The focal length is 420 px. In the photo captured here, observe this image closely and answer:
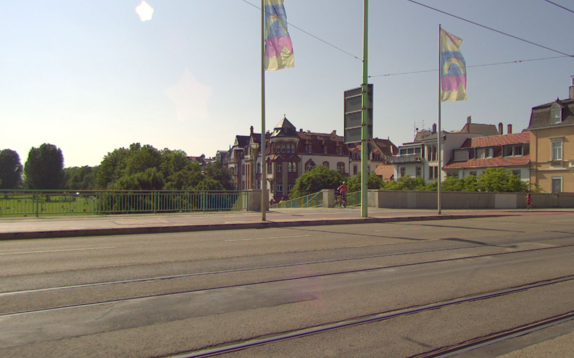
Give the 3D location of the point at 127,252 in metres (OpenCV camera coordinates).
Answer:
(-3.43, 1.51, 8.82)

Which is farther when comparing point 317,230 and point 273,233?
point 317,230

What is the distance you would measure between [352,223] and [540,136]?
4133 centimetres

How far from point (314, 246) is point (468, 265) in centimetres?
317

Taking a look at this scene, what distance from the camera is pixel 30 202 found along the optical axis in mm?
16501

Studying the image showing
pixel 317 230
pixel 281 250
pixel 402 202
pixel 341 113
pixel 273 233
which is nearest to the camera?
pixel 281 250

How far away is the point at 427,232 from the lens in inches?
529

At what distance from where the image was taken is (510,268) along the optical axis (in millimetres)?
7400

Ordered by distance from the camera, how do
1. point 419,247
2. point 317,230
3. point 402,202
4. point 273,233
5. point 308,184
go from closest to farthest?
point 419,247 → point 273,233 → point 317,230 → point 402,202 → point 308,184

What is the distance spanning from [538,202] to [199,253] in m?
34.3

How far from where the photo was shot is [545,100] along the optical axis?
2012 inches

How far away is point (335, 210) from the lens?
70.9ft

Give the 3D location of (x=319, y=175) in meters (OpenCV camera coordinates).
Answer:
(4.98, -0.54, 66.81)

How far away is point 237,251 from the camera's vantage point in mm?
8408

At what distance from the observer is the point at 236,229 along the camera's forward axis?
46.6ft

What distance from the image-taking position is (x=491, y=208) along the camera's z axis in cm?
2782

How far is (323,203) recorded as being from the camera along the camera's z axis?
87.5ft

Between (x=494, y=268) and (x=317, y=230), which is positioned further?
(x=317, y=230)

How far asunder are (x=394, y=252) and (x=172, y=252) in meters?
4.70

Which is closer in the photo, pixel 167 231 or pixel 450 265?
pixel 450 265

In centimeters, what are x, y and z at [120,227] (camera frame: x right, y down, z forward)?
(-545, 154, 1340)

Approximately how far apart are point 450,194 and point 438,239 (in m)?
20.5

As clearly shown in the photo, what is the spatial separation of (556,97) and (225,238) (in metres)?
48.5
